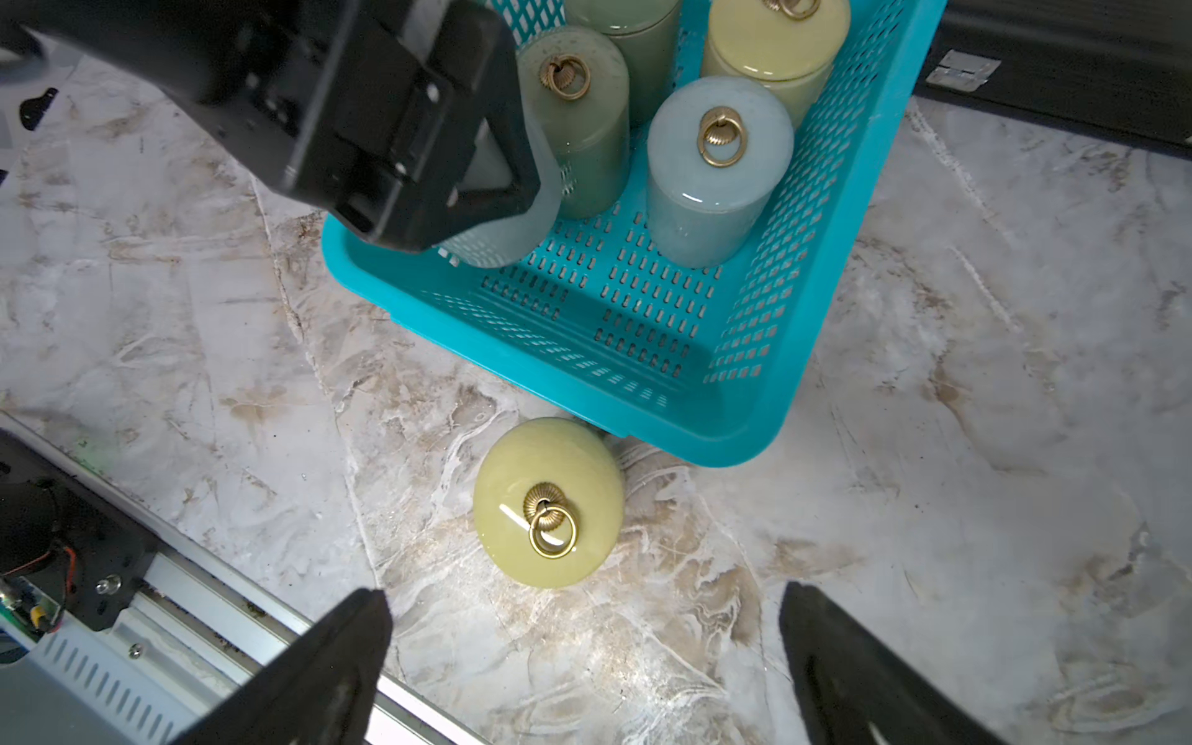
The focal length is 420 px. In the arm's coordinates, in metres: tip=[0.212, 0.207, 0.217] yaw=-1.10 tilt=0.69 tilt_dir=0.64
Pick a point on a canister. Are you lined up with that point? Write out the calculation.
Canister: pixel (722, 133)
Going straight down, the gripper lands at: (620, 531)
Offset right in the image ≈ 0.058 m
Offset up in the image ≈ 0.193 m
Image right, in the arm's axes = (cos(yaw), sin(yaw)) = (cos(-1.10), sin(-1.10)) = (0.454, -0.891)
Image up, in the arm's axes = (-sin(yaw), cos(yaw)) = (0.891, 0.454)
Move = offset right × image right + offset up × image up = 0.058 × (0.454, -0.891) + 0.193 × (0.891, 0.454) = (0.198, 0.036) m
Goal = tip + move = (0.212, 0.207) + (0.198, 0.036) = (0.410, 0.243) m
Distance to move = √(0.198² + 0.036²) = 0.201 m
Lined up (within 0.02 m)? 0.201 ≥ 0.02, so no
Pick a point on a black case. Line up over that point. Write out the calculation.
Black case: pixel (1037, 42)
Going straight down, the gripper lands at: (620, 531)
Offset right in the image ≈ 0.261 m
Offset up in the image ≈ 0.272 m
Image right, in the arm's axes = (cos(yaw), sin(yaw)) = (cos(-1.10), sin(-1.10)) = (0.454, -0.891)
Image up, in the arm's axes = (-sin(yaw), cos(yaw)) = (0.891, 0.454)
Move = offset right × image right + offset up × image up = 0.261 × (0.454, -0.891) + 0.272 × (0.891, 0.454) = (0.361, -0.109) m
Goal = tip + move = (0.212, 0.207) + (0.361, -0.109) = (0.573, 0.098) m
Distance to move = √(0.361² + (-0.109)²) = 0.377 m
Lined up to begin with (within 0.02 m)? 0.377 ≥ 0.02, so no
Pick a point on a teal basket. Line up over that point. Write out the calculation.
Teal basket: pixel (668, 352)
Going straight down, the gripper lands at: (620, 531)
Offset right in the image ≈ 0.031 m
Offset up in the image ≈ 0.104 m
Image right, in the arm's axes = (cos(yaw), sin(yaw)) = (cos(-1.10), sin(-1.10)) = (0.454, -0.891)
Image up, in the arm's axes = (-sin(yaw), cos(yaw)) = (0.891, 0.454)
Move = offset right × image right + offset up × image up = 0.031 × (0.454, -0.891) + 0.104 × (0.891, 0.454) = (0.107, 0.020) m
Goal = tip + move = (0.212, 0.207) + (0.107, 0.020) = (0.319, 0.227) m
Distance to move = √(0.107² + 0.020²) = 0.109 m
Lined up to begin with (within 0.02 m)? 0.109 ≥ 0.02, so no
